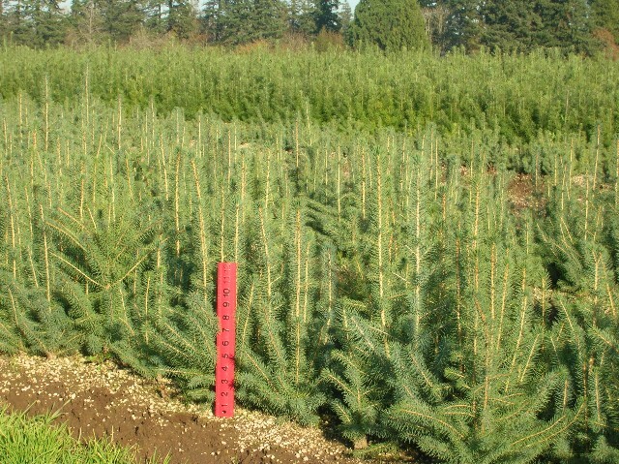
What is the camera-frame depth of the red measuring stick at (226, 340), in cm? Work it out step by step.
Edge pixels: (227, 262), (224, 417)
Real span across the line of sight: about 30.7 cm
Span in the image = sqrt((227 - 224)^2 + (417 - 262)^2) = 155 px
Focal length: about 1390 px
Distance = focal length * real span / span in the image = 1390 * 30.7 / 155 = 275.3 cm
